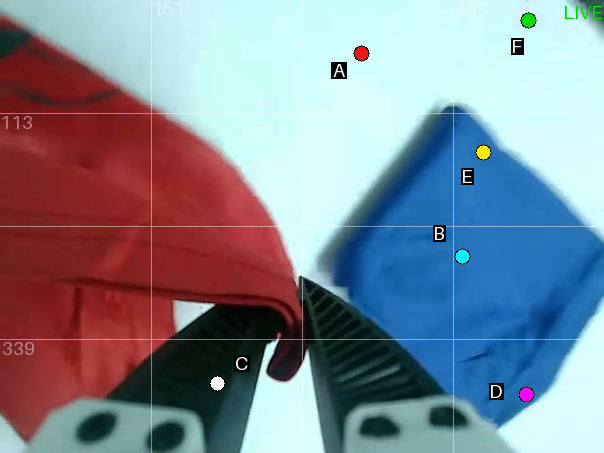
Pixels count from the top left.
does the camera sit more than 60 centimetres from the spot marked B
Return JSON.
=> {"value": false}
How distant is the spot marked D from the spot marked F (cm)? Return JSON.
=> {"value_cm": 26.4}
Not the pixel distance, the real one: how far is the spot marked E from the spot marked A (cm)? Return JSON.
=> {"value_cm": 9.9}
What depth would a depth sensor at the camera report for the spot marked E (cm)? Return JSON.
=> {"value_cm": 27.3}
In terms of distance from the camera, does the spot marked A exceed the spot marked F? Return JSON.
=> {"value": false}
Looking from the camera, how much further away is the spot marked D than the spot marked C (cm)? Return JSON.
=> {"value_cm": 21.0}
